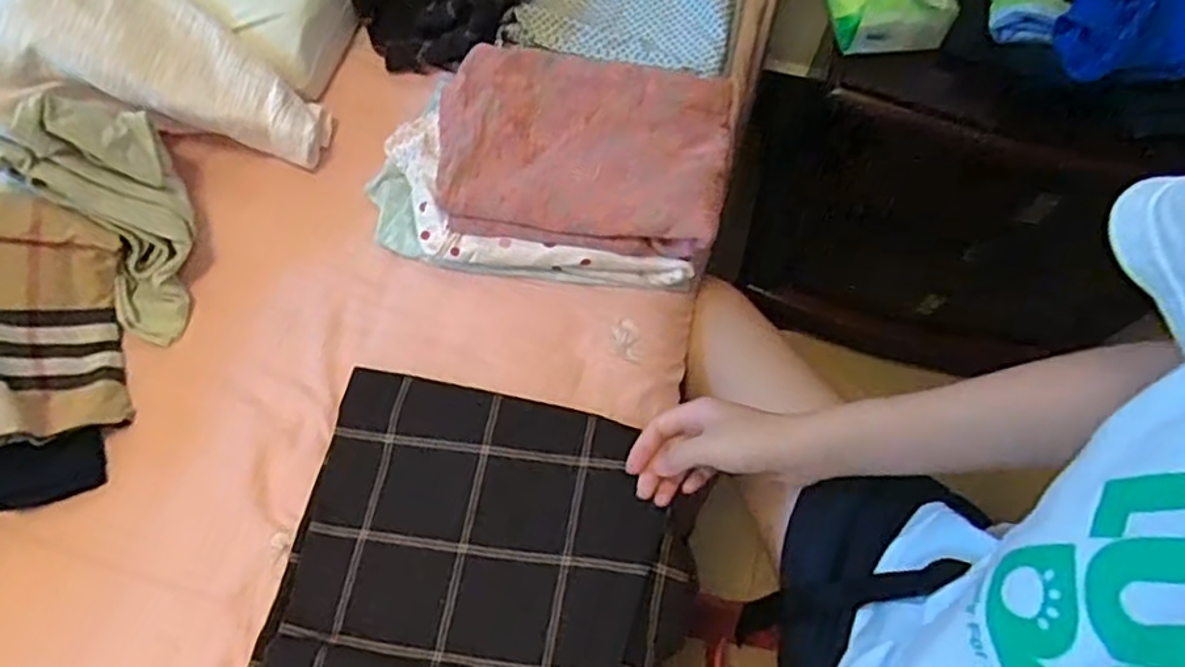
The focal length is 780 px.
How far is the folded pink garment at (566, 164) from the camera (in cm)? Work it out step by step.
Edges: (437, 126), (731, 162)
True span ≈ 25.6 cm
Apparent span = sqrt((731 - 437)^2 + (162 - 126)^2) = 296 px
Depth = focal length * true span / apparent span = 780 * 25.6 / 296 = 67.5 cm
